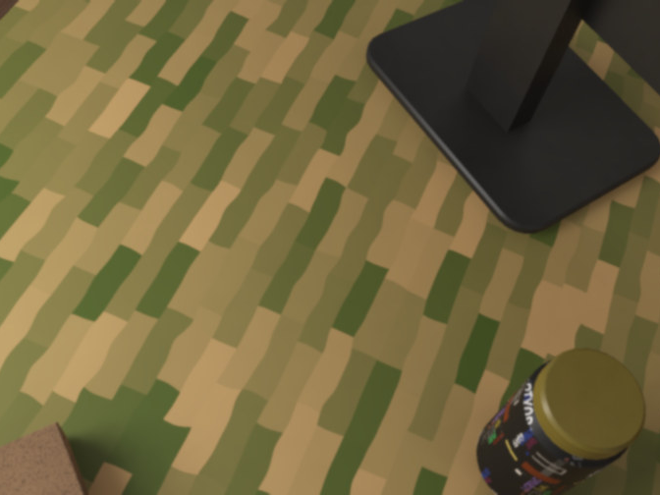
farther object (the spot at 516,413 | the spot at 599,125): spot at 599,125
direct distance the spot at 34,414–the spot at 595,21 (cm): 44
the jar @ 562,425 distance to camera (cm): 38
